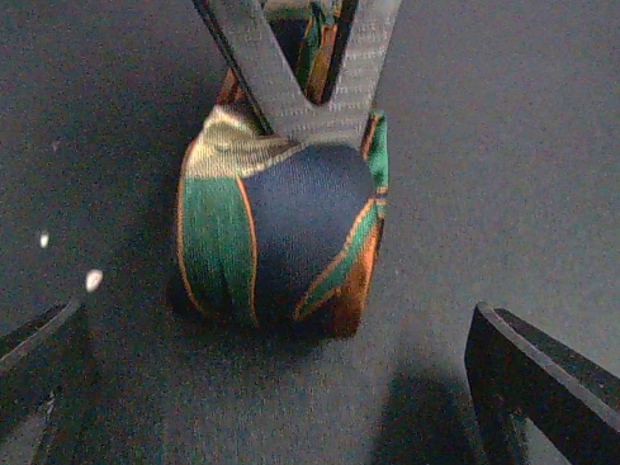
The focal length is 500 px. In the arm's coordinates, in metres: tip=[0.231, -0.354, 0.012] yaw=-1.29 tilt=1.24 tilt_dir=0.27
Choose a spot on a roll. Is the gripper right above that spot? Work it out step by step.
Roll: at (275, 240)
Going straight down, the gripper lands at: (279, 337)
Gap right in the picture ≈ -0.002 m
Gap up in the picture ≈ 0.009 m
Picture right, in the arm's axes = (cos(yaw), sin(yaw)) = (cos(-1.29), sin(-1.29)) = (0.277, -0.961)
Picture up, in the arm's axes = (-sin(yaw), cos(yaw)) = (0.961, 0.277)
Move = gap right × picture right + gap up × picture up = -0.002 × (0.277, -0.961) + 0.009 × (0.961, 0.277) = (0.008, 0.004) m
Target = tip + move = (0.231, -0.354) + (0.008, 0.004) = (0.239, -0.350) m
Distance to move = √(0.008² + 0.004²) = 0.009 m
Lined up (within 0.02 m)? 0.009 < 0.02, so yes
